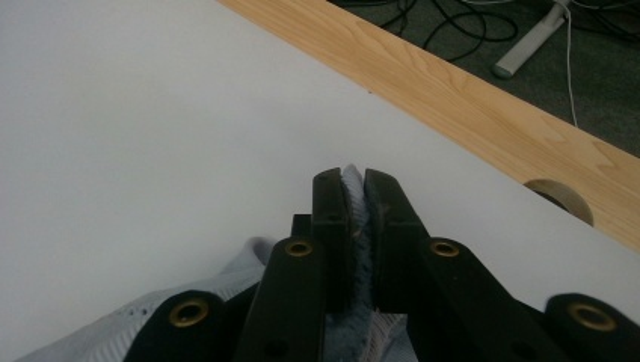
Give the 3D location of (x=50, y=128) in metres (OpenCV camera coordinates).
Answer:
(-0.197, -0.038, 0.239)

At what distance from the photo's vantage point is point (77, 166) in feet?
0.727

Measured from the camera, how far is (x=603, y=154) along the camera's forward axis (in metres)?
0.254

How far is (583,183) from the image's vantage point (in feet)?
0.788

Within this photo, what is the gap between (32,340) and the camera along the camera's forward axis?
0.546 feet

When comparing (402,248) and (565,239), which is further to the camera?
(565,239)

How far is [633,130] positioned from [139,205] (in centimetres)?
143.5

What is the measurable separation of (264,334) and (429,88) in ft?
0.926

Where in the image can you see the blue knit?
(352,187)

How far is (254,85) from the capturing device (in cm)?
26.3

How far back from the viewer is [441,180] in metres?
0.218

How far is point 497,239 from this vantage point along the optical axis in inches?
7.76

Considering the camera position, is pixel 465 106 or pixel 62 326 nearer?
pixel 62 326

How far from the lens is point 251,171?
0.220 meters

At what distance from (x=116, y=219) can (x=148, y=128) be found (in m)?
0.072

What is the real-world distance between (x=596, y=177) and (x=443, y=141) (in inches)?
4.78

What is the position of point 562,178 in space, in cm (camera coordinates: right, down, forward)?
(18.0, -0.1, 24.2)

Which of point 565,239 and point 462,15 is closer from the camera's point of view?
point 565,239
